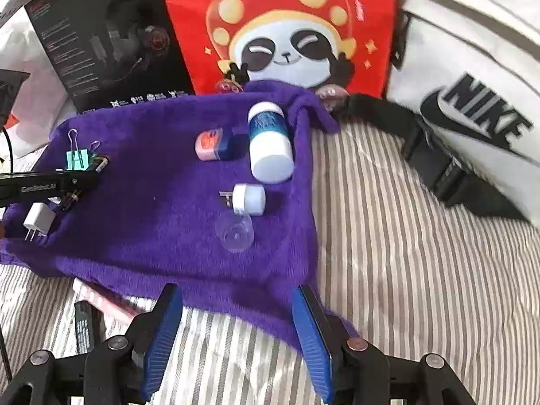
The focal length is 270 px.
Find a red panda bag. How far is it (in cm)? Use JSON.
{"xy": [277, 5], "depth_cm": 19.6}
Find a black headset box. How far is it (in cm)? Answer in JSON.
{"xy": [108, 44], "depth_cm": 26.3}
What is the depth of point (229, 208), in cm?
22.5
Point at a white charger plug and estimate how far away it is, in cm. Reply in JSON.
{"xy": [36, 220], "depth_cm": 23.4}
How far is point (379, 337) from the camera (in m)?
0.15
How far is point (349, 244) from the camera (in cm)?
19.5
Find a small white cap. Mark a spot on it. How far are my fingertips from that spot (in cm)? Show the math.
Where the fingertips would meet: pixel (239, 296), depth ~ 12.9 cm
Small white cap: pixel (249, 199), depth ~ 20.2 cm
Ahead = object depth - fingertip depth = 20.2 - 12.9 = 7.3 cm
Right of the fingertips ~ 0.7 cm
Down from the fingertips ~ -5.3 cm
Straight-line distance = sqrt(ahead**2 + right**2 + down**2) = sqrt(7.3**2 + 0.7**2 + (-5.3)**2) = 9.0 cm
